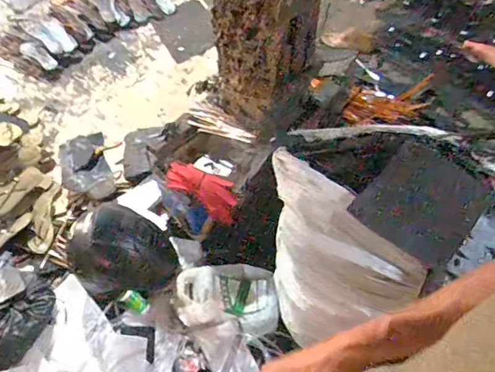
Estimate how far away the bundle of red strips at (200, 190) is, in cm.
139.2
